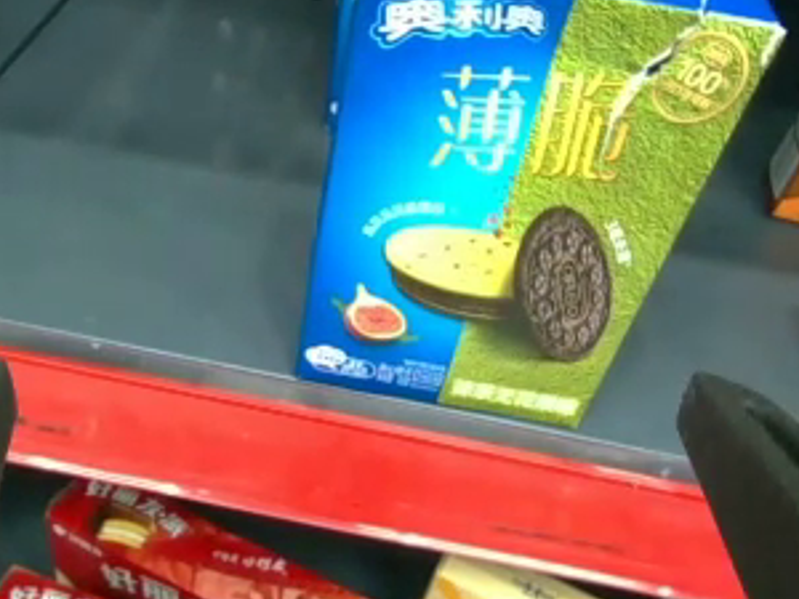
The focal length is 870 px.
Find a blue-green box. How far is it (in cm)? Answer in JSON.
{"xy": [536, 169], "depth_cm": 20.5}
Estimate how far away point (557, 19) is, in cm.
18.3
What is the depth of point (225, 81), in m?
0.398
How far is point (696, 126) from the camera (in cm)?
19.4
